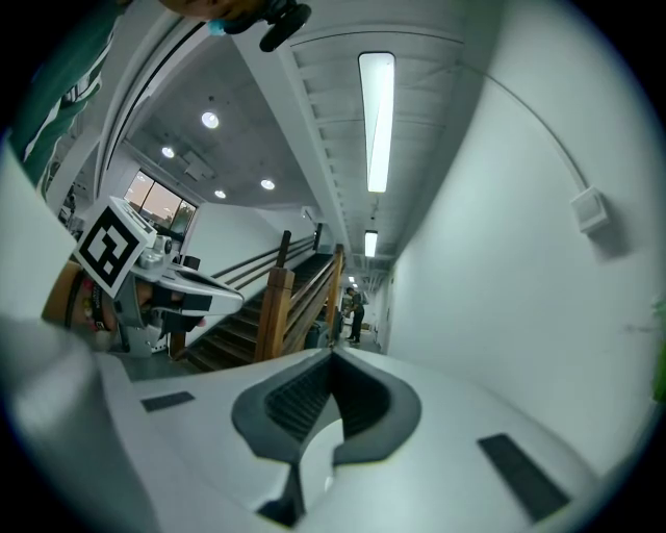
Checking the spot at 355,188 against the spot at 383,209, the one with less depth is the spot at 355,188.
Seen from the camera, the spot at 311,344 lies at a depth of 2.3 m.
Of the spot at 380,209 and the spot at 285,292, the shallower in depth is the spot at 285,292.
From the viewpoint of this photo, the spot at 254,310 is 2.5 m away.
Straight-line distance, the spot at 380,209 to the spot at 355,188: 0.6 m.
